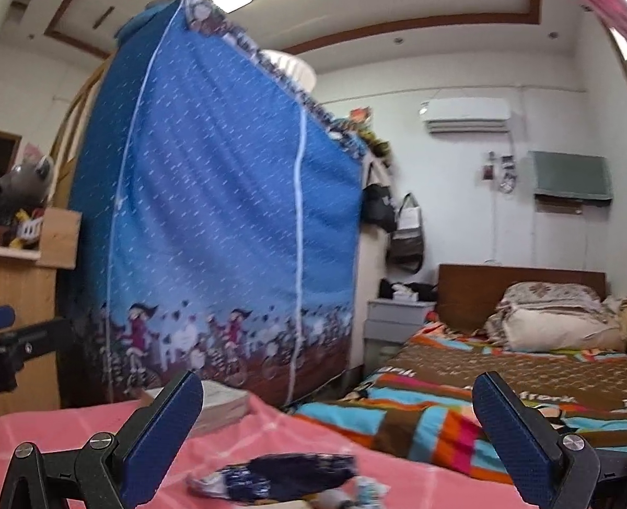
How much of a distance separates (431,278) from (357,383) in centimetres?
103.3

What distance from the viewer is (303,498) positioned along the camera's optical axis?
20.9cm

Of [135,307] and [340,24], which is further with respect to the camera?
[340,24]

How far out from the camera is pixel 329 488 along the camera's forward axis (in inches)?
8.28

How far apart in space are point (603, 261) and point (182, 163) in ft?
9.140

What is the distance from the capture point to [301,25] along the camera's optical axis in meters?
2.736

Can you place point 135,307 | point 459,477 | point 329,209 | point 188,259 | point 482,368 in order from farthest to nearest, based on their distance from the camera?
point 329,209 → point 482,368 → point 188,259 → point 135,307 → point 459,477

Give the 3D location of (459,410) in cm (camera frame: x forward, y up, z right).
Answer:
(55.1, -31.4, 29.6)

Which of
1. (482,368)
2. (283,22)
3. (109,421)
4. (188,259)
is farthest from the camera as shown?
(283,22)

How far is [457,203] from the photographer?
2453 mm

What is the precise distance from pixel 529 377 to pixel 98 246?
59.86 inches

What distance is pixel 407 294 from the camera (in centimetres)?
219.1

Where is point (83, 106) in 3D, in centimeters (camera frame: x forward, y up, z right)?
(109.0, 70.6, -107.2)

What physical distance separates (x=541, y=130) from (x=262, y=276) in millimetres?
2638

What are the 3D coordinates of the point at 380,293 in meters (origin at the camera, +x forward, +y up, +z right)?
(2.414, -0.294, 0.513)

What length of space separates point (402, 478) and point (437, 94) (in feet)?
10.370

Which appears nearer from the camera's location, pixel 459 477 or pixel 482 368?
pixel 459 477

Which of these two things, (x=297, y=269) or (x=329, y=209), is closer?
(x=297, y=269)

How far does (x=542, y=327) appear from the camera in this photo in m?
1.472

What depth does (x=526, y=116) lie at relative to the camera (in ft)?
7.207

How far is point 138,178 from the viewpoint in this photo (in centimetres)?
72.6

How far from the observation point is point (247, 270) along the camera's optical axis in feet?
3.453

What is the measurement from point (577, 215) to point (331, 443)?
2.663 metres
